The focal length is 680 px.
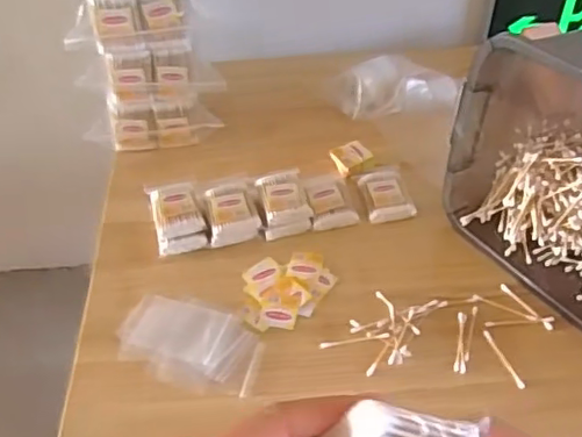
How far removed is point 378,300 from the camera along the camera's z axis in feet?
2.439

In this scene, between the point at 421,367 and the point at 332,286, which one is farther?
the point at 332,286

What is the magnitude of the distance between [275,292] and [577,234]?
1.119 ft

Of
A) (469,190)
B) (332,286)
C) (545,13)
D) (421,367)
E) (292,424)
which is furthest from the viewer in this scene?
(545,13)

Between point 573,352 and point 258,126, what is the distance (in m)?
0.517

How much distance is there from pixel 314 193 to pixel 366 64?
234 millimetres

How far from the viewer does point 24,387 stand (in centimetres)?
126.5

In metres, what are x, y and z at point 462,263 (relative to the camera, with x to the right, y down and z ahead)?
(0.196, 0.051, 0.769)

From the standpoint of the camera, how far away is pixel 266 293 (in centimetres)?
75.9

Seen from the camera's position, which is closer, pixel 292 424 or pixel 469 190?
pixel 292 424

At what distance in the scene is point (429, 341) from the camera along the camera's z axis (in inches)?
27.66

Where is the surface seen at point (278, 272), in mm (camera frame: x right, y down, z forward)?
(-15, 62, 779)

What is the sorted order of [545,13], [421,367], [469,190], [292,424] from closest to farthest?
[292,424]
[421,367]
[469,190]
[545,13]

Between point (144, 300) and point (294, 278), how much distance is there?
0.169 m

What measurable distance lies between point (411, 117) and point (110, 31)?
0.428 meters

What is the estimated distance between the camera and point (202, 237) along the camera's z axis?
2.631 feet

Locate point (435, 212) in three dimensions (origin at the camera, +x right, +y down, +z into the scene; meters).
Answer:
(0.176, -0.008, 0.825)

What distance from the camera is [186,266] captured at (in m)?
0.788

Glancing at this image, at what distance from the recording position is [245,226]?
2.654ft

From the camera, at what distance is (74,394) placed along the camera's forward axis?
2.242ft

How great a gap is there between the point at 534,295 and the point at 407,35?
1.856 ft

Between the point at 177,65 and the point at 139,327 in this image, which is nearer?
the point at 139,327

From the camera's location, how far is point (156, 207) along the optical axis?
830 mm
